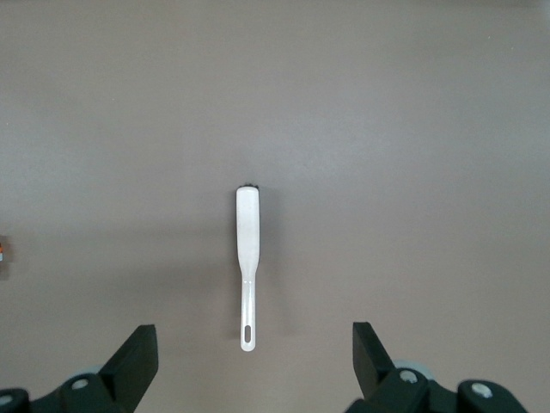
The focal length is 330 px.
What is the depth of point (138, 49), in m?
0.585
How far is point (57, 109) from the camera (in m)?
0.591
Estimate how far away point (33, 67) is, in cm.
58.3
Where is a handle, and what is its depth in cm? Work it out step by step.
Position in the image: (249, 288)
Opposite edges: (247, 280), (247, 350)
Size in the image = 350 − 280 = 70 px
Real size ≈ 11.7 cm
Distance from the camera = focal length × real size ÷ size in the image = 330 × 11.7 ÷ 70 = 55.2 cm
